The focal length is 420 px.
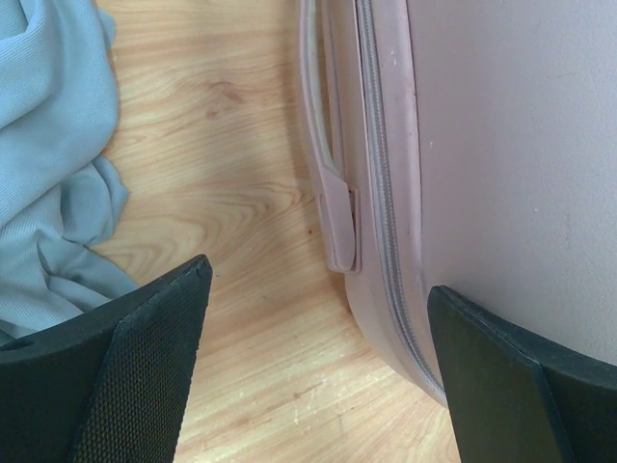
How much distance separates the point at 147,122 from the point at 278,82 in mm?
95

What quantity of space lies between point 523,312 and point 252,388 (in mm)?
198

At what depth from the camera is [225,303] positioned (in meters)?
0.275

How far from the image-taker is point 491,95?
128 mm

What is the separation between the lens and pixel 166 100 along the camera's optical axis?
281 mm

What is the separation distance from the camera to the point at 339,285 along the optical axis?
0.295 m

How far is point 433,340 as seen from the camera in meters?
0.140

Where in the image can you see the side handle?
(329, 164)

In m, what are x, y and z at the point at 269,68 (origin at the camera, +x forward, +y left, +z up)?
(0.302, 0.028, 0.117)

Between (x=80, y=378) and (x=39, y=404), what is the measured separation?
0.010 metres

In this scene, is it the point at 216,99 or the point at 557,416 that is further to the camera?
the point at 216,99

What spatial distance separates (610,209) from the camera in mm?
114

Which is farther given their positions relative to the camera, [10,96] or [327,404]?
[327,404]

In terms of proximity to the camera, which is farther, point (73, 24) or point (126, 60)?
point (126, 60)

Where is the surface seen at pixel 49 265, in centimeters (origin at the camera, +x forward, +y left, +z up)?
(23.2, 14.3, -1.9)

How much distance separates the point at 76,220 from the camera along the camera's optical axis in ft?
0.783

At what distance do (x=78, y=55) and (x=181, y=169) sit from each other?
88 millimetres

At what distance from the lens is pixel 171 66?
0.285m
